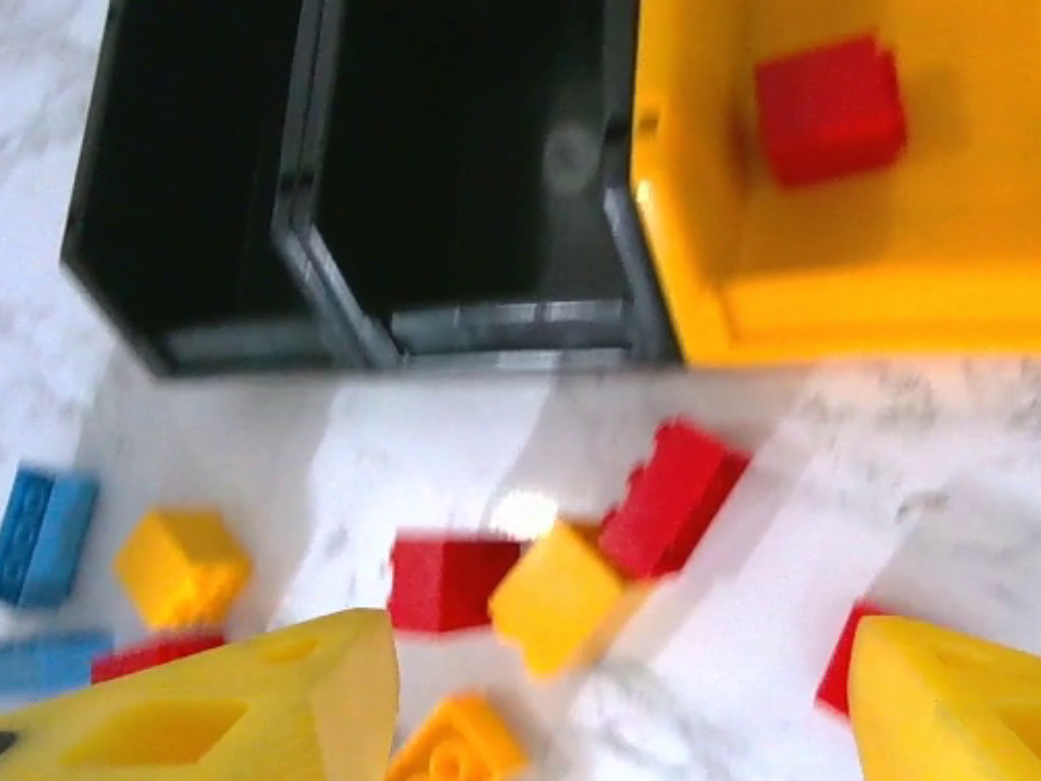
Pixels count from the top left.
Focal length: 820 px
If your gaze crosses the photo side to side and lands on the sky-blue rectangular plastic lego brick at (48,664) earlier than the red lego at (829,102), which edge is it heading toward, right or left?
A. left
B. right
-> B.
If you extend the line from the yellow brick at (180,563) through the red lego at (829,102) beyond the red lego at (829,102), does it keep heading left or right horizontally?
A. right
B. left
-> A.
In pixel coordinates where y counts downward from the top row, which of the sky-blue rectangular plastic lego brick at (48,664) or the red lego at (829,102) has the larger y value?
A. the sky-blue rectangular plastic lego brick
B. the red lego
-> A.
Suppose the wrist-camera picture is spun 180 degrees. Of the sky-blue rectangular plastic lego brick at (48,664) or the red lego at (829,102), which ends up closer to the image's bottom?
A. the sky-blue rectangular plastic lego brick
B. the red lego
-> B.
